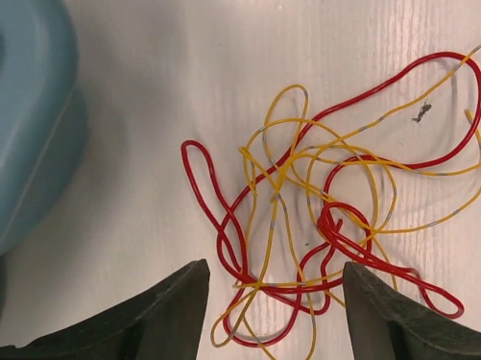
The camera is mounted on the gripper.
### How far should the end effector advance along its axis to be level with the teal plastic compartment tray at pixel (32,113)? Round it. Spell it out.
two centimetres

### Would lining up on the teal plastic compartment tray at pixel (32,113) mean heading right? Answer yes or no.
no

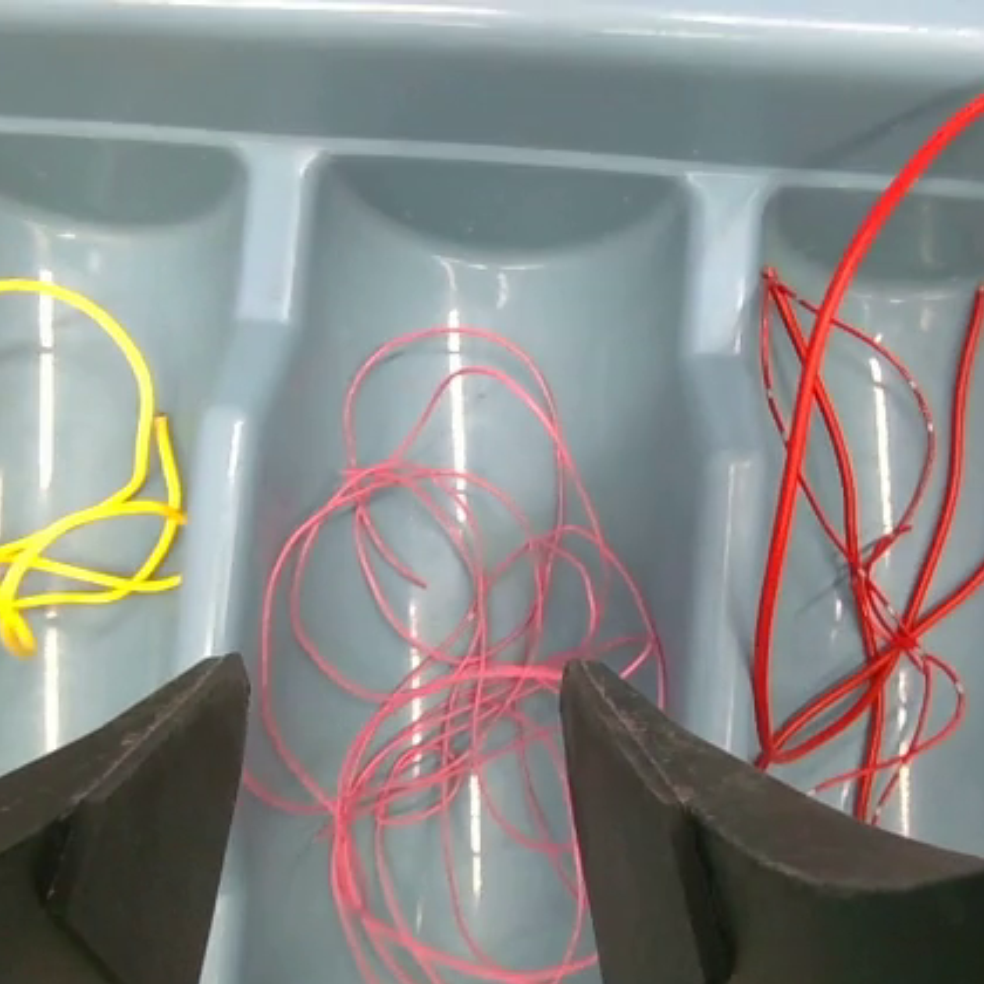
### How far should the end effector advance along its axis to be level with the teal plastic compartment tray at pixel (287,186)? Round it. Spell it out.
sixteen centimetres

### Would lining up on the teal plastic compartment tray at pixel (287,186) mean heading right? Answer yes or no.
no

